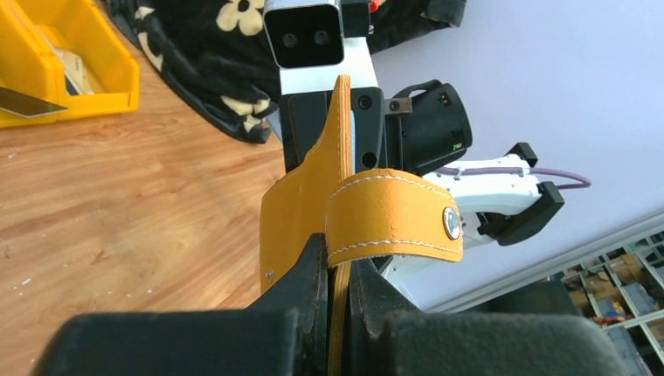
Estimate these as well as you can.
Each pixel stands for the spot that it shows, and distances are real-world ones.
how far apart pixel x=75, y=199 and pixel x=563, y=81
83.1 centimeters
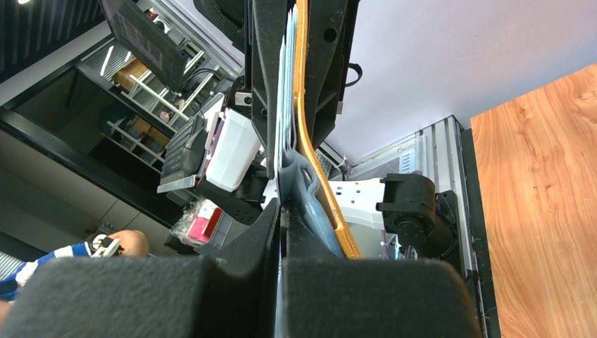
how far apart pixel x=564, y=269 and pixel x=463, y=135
32.7 centimeters
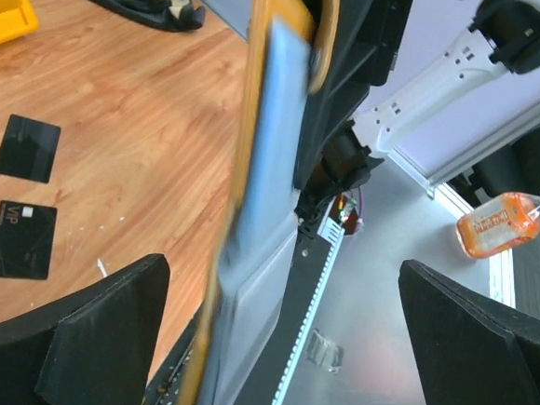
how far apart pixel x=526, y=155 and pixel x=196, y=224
251.4 centimeters
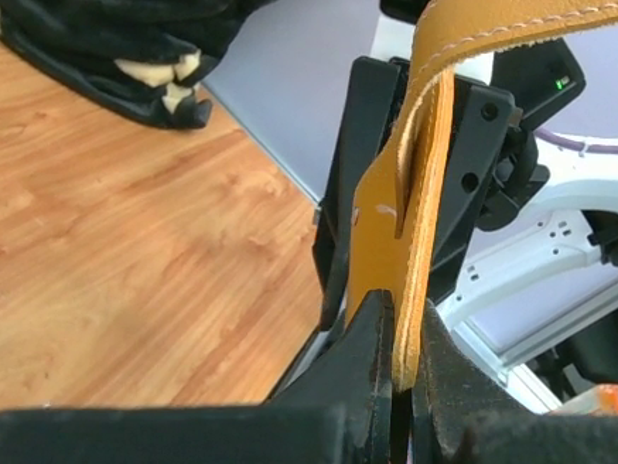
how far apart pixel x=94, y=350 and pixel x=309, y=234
36.0 centimeters
